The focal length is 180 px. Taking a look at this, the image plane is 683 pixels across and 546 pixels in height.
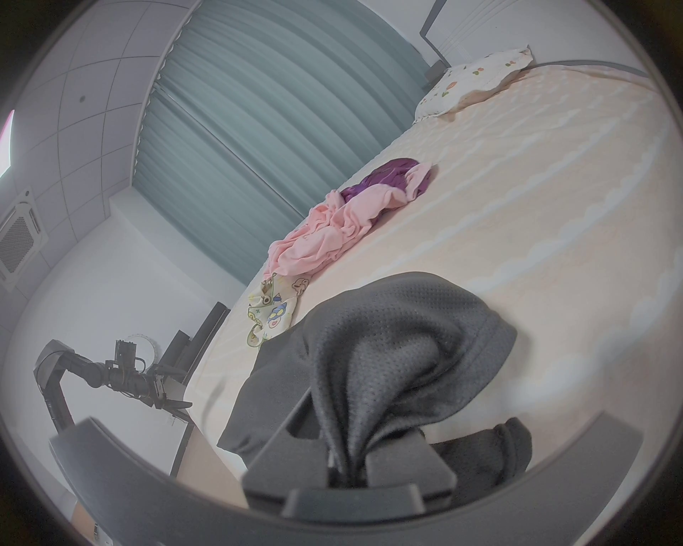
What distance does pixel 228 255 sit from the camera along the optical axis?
233.2 centimetres

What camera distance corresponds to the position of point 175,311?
1.955 metres

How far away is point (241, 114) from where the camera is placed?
1.174m

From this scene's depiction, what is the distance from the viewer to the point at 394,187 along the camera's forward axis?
30.1 centimetres

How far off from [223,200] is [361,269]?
220.1cm

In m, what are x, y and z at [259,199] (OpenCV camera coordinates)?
(-0.844, -0.769, 1.737)

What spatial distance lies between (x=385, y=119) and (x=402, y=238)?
4.824ft

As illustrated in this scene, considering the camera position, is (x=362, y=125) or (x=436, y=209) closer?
(x=436, y=209)

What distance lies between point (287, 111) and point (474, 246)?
1740mm

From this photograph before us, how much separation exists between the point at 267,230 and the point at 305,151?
0.966m

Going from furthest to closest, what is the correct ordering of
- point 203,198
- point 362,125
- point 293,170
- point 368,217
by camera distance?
point 203,198 > point 293,170 > point 362,125 > point 368,217

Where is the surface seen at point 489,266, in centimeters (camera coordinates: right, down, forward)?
(11.0, -0.5, 11.4)

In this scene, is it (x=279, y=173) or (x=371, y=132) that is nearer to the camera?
(x=371, y=132)

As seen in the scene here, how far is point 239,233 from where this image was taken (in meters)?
2.060

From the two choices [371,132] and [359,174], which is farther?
[371,132]

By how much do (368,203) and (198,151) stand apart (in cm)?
222.8

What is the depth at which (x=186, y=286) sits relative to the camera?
2.177m

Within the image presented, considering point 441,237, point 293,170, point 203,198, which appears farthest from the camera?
point 203,198

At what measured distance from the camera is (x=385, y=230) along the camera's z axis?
27.8 cm

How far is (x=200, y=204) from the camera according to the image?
1.837 metres

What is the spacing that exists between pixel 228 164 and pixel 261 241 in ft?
3.082

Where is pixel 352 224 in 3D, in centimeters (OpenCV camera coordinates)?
(1.9, -8.5, 31.0)

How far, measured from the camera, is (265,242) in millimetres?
2096
